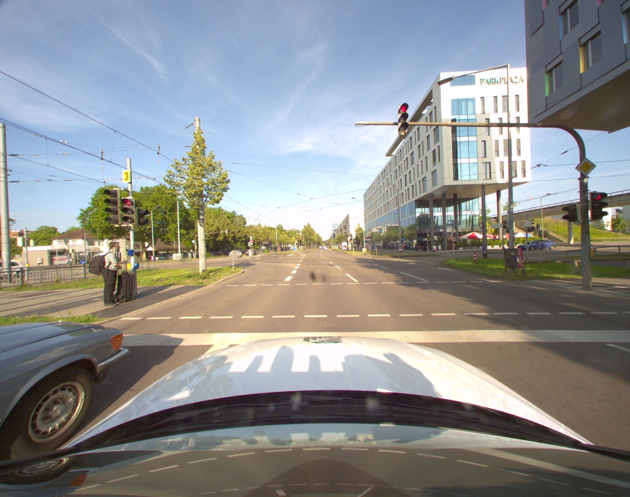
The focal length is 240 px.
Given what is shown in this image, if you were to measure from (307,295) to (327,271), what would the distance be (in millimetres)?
6575

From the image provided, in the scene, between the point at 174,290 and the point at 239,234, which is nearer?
the point at 174,290

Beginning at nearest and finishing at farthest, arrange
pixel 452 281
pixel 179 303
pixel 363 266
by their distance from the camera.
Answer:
1. pixel 179 303
2. pixel 452 281
3. pixel 363 266

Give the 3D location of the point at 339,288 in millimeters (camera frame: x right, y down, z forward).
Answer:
(701, 1457, 8300)

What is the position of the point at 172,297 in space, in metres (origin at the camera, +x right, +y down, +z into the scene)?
(-4.61, 1.56, 7.40)

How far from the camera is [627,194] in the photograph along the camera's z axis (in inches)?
1252

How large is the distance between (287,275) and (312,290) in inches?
179

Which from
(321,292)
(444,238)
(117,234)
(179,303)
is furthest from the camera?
(117,234)

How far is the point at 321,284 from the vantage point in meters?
9.41

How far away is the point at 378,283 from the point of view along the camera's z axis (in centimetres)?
919

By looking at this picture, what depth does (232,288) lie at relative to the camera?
8.93 m

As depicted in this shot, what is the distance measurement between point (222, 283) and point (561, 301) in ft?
36.9

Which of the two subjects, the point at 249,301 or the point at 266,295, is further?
the point at 266,295

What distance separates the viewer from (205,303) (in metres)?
6.54

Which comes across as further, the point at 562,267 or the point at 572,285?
the point at 562,267

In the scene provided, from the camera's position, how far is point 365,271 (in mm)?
13407

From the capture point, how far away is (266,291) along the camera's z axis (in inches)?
324

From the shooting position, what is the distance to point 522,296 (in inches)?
265

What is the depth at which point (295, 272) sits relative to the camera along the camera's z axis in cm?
1401

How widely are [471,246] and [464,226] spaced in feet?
27.9

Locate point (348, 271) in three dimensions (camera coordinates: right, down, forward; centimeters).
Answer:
(165, 140, 1348)

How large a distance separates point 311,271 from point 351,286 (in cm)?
582

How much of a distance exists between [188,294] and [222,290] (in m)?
1.06
